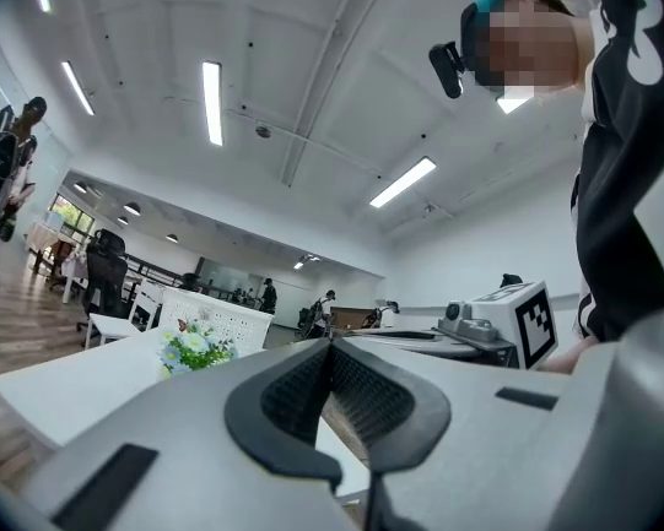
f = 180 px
flowers position in the image:
[192, 346]
depth of pixel [227, 286]:
4.75m.
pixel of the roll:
Not in view.
